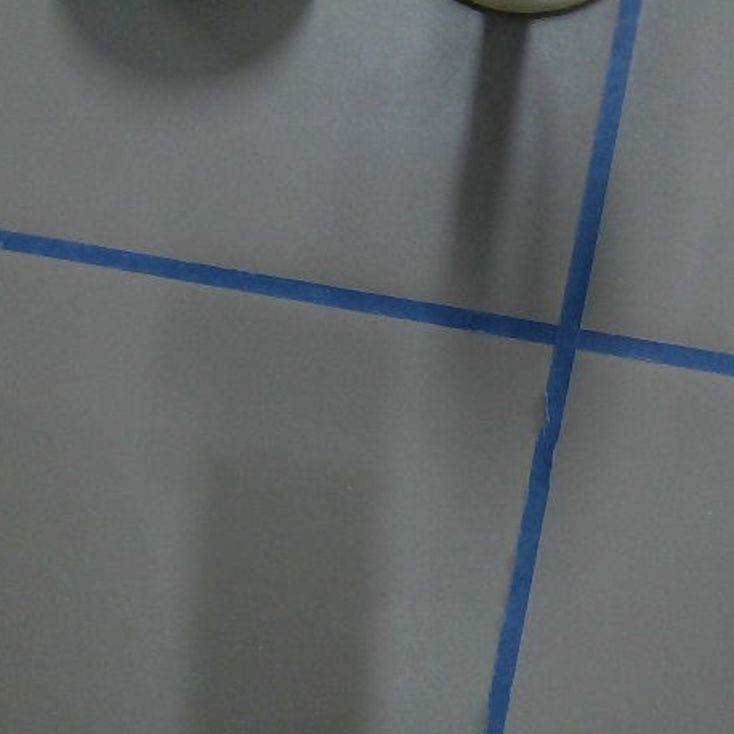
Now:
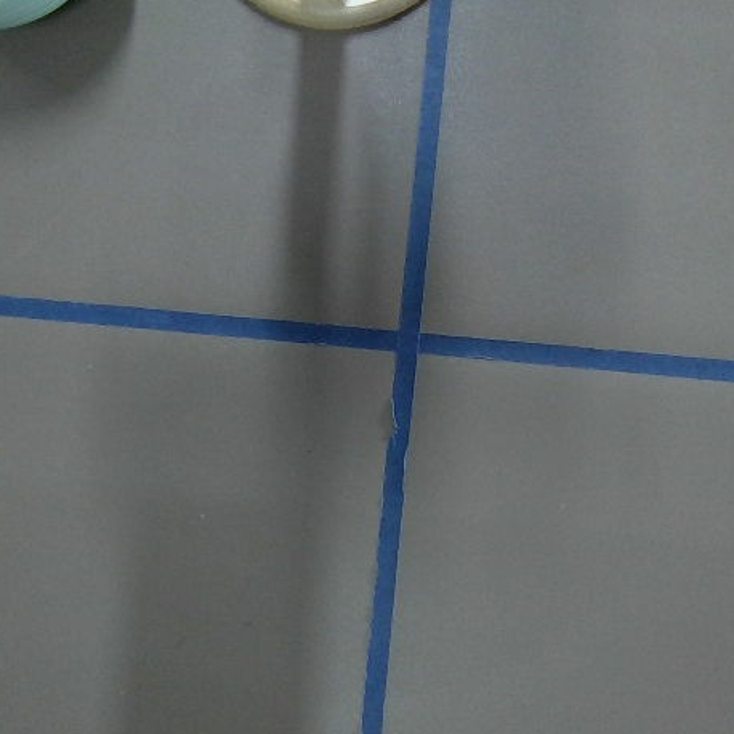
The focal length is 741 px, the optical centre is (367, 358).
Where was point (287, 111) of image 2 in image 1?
[464, 94]
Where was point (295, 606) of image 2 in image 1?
[433, 584]
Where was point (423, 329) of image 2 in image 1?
[584, 325]
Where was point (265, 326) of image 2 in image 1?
[423, 308]
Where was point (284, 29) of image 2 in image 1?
[468, 9]
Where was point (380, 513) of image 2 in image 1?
[524, 503]
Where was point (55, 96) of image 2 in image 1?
[233, 64]
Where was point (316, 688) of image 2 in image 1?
[446, 664]
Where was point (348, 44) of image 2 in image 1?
[532, 29]
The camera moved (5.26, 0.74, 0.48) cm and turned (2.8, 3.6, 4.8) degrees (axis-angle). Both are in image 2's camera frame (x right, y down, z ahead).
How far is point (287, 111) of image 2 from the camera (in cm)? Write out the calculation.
Same point in image 1: (464, 94)
Lens distortion: small
Corrected for the turn = (464, 94) rotated by (-2.8, -3.6, -4.8) degrees = (395, 130)
Disparity in x = 395 - 287 = 108 px
Pixels from centre = 395 - 367 = 28 px
Depth = (focal length * move right - pixels from centre * move ahead) / disparity = (741 * 5.26 - 28 * 0.48) / 108 = (3897.66 - 13.44) / 108 = 3884.22 / 108 = 36.0 cm
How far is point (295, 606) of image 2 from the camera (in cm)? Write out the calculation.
Same point in image 1: (433, 584)
Lens distortion: small
Corrected for the turn = (433, 584) rotated by (-2.8, -3.6, -4.8) degrees = (407, 619)
Disparity in x = 407 - 295 = 112 px
Pixels from centre = 407 - 367 = 40 px
Depth = (focal length * move right - pixels from centre * move ahead) / disparity = (741 * 5.26 - 40 * 0.48) / 112 = (3897.66 - 19.2) / 112 = 3878.46 / 112 = 34.6 cm
